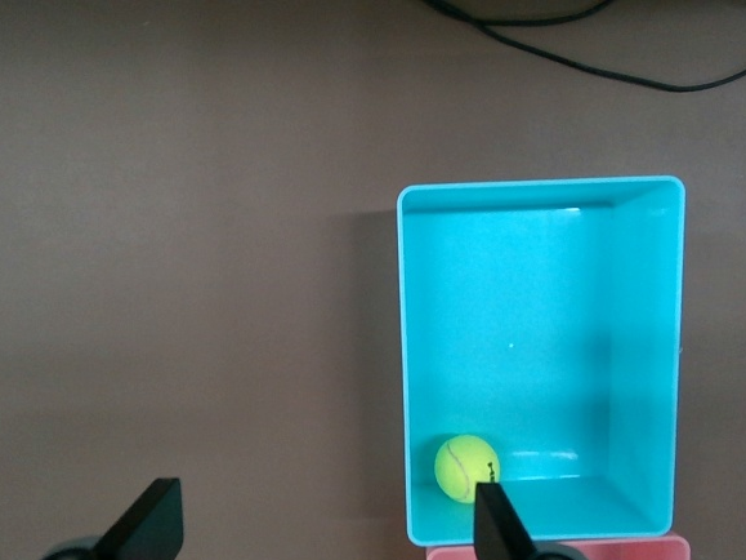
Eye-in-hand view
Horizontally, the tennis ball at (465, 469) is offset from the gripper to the right.
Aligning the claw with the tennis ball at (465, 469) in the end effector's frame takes 0.111 m right and 0.128 m down.
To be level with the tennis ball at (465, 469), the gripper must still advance 0.302 m.
